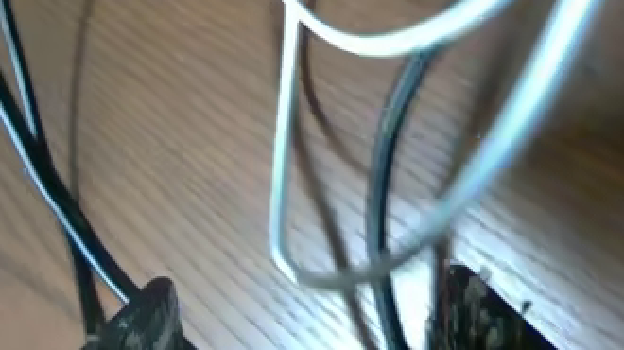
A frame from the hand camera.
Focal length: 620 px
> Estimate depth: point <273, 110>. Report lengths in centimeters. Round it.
From where the picture was taken, point <273, 110> is about 17 cm away.
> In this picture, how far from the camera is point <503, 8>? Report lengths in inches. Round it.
The camera is separated from point <503, 8> by 6 in.
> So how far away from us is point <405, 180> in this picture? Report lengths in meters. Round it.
Seen from the camera, point <405, 180> lies at a depth of 0.15 m.
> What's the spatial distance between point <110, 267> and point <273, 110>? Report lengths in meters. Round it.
Point <110, 267> and point <273, 110> sit about 0.08 m from each other.
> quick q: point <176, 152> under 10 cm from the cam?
no
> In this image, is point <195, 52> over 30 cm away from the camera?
no
